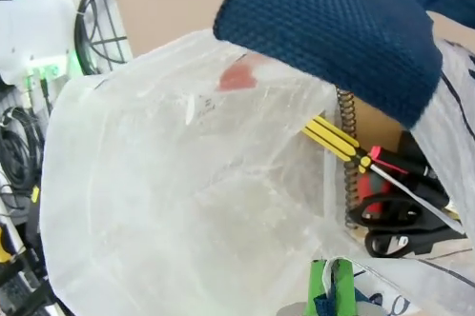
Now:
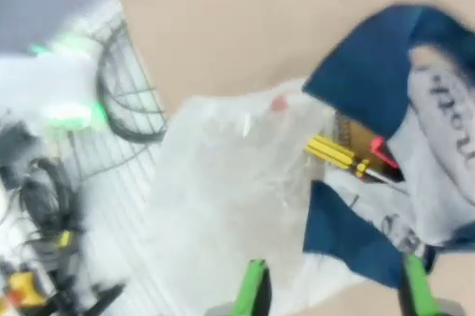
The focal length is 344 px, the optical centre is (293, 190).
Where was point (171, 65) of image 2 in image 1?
[135, 9]
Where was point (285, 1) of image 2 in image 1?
out of view
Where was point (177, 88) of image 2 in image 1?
[141, 37]
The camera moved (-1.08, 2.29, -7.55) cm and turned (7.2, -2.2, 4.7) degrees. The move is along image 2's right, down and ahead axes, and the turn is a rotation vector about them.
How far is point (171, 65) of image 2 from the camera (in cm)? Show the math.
In image 1: (135, 9)
Lens distortion: too large to triangulate
Depth by eye ≈ 40.6 cm
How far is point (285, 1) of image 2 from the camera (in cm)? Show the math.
In image 1: out of view, so can't triangulate
Depth by eye ≈ 38.0 cm
